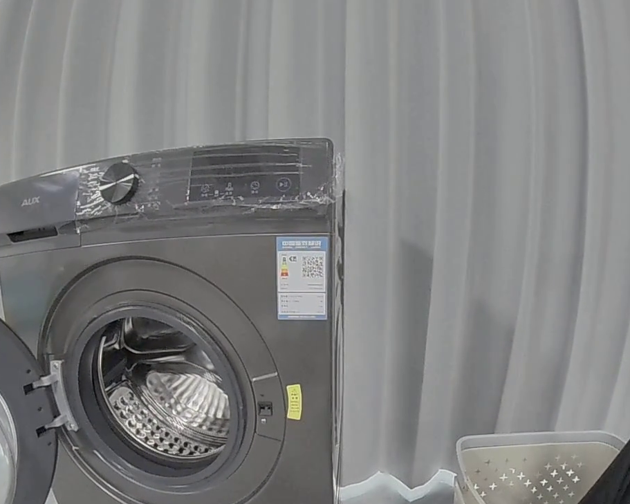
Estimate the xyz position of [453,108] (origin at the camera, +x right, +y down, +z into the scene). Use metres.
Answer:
(0.333, -0.373, 0.867)

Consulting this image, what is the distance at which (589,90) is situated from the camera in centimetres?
79.7

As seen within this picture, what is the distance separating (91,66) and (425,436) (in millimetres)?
1498

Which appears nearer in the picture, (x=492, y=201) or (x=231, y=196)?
(x=231, y=196)

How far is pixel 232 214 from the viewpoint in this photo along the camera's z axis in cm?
49.3

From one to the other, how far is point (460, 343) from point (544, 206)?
1.440 feet

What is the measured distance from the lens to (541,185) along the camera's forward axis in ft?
2.733

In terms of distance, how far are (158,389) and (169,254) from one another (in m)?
0.503

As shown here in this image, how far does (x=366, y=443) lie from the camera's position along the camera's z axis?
36.88 inches

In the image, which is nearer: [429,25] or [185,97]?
[429,25]

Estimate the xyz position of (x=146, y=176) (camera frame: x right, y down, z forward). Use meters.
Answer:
(-0.240, -0.116, 0.511)

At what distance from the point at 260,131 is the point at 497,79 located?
24.96 inches

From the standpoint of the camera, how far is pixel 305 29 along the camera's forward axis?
95.6cm

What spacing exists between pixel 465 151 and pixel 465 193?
0.367ft

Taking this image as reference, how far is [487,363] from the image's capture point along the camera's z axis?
87.9 cm

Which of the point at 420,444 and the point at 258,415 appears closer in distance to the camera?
the point at 258,415

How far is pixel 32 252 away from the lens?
539 mm

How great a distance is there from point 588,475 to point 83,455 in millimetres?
1052

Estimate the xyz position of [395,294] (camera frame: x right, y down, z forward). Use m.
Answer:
(0.216, 0.109, 0.949)

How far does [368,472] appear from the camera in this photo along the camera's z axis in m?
0.947

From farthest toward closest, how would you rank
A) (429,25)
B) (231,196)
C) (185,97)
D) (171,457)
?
(185,97)
(429,25)
(171,457)
(231,196)

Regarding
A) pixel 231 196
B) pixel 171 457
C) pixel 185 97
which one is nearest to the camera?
pixel 231 196

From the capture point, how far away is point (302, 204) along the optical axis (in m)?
0.476
